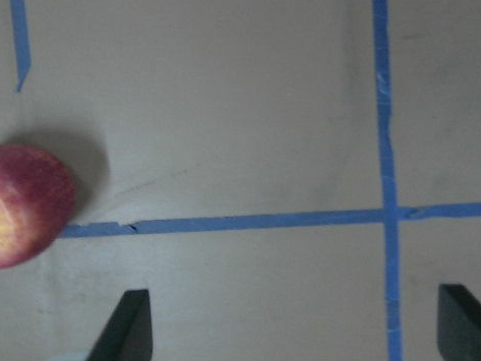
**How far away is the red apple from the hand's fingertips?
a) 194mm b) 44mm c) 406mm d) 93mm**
a) 194mm

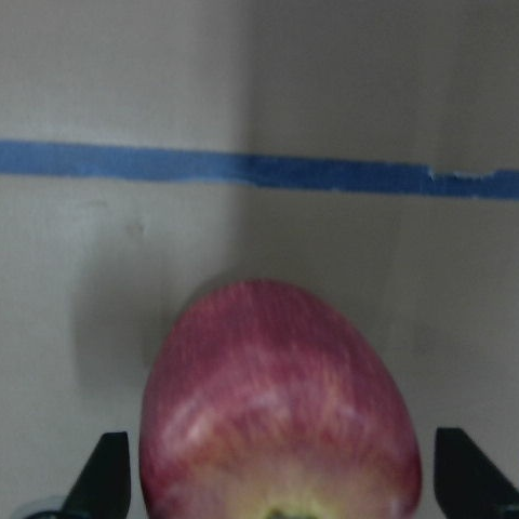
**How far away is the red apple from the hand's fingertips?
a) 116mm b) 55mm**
b) 55mm

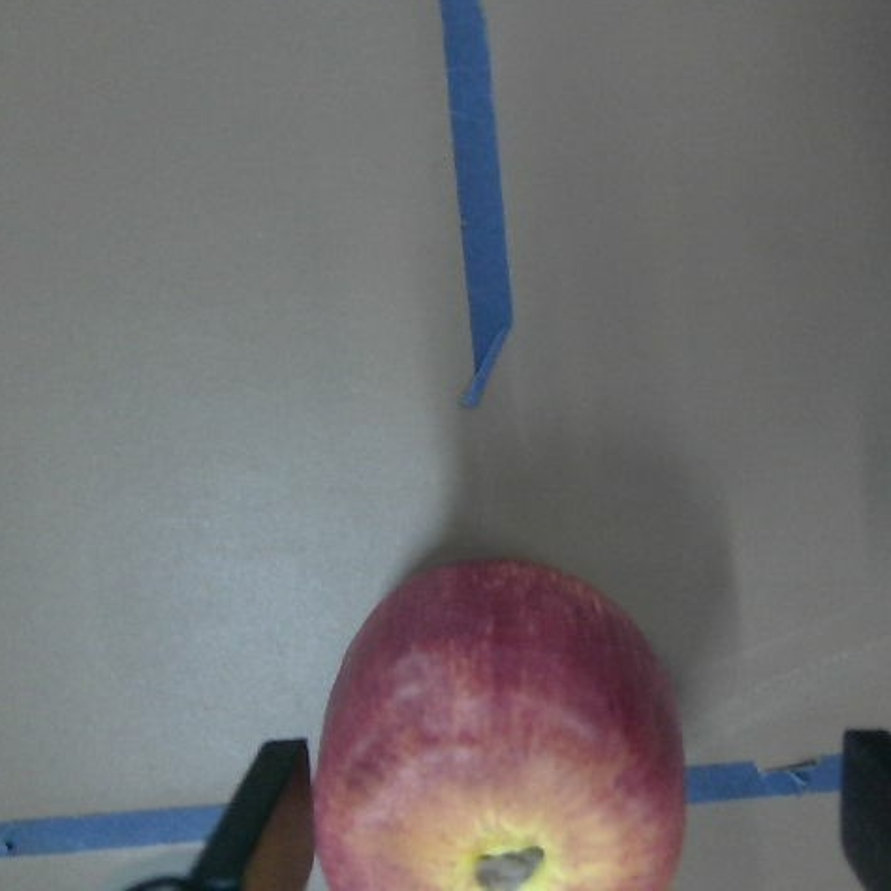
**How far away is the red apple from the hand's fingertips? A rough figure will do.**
17mm.

